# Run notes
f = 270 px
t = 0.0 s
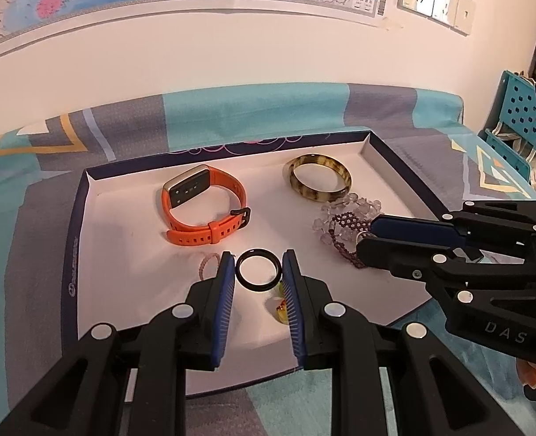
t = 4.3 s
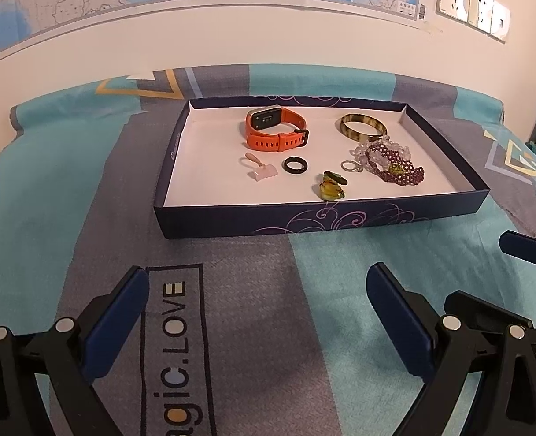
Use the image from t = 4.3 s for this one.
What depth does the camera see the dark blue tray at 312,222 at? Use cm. 18.9 cm
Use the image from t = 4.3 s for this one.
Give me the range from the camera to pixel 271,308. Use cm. 15.8 cm
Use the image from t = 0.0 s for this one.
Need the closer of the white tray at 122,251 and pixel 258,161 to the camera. the white tray at 122,251
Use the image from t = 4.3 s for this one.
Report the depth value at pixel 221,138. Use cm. 27.8 cm
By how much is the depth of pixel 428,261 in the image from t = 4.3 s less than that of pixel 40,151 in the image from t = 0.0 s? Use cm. 3.8 cm
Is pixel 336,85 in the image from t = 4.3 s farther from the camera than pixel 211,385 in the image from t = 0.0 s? yes
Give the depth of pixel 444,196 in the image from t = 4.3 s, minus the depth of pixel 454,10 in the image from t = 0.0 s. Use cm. -10.9 cm
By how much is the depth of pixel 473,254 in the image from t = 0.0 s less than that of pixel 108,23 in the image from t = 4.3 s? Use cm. 9.5 cm
